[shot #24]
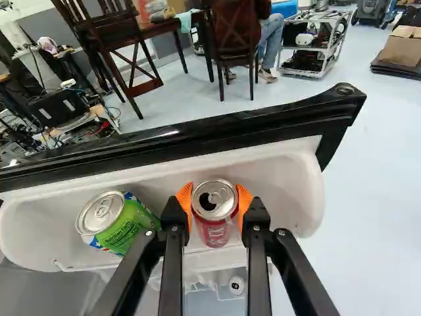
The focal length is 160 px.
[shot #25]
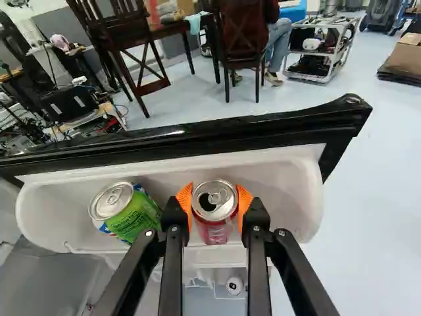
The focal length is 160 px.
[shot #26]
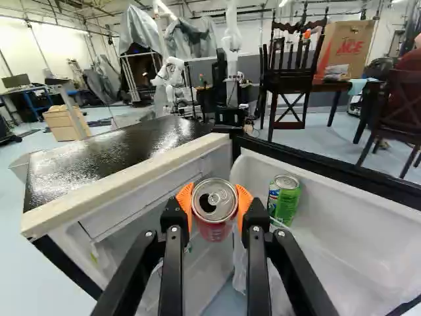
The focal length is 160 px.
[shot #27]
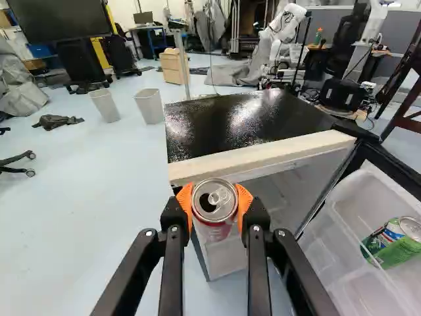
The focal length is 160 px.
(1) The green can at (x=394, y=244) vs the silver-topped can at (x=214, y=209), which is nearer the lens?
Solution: The silver-topped can.
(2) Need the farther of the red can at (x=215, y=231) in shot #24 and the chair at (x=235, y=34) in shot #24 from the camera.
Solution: The chair.
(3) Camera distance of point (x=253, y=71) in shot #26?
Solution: 310.7 centimeters.
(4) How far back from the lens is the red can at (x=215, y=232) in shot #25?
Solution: 18.5 centimeters.
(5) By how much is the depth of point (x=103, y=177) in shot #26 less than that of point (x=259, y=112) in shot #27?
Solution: 17.8 centimeters.
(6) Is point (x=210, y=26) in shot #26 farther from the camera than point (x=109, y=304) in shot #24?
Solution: Yes.
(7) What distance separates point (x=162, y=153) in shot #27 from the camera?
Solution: 167.4 centimeters.
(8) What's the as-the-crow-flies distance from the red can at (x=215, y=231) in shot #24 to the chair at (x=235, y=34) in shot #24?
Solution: 172.0 centimeters.
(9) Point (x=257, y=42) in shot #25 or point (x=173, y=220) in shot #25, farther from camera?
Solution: Point (x=257, y=42) in shot #25.
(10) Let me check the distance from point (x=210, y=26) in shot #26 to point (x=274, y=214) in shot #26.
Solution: 448.0 centimeters.
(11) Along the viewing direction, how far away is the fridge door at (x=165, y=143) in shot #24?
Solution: 16.1 centimeters.
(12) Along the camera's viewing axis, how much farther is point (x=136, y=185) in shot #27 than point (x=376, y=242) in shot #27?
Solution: 105.4 centimeters.
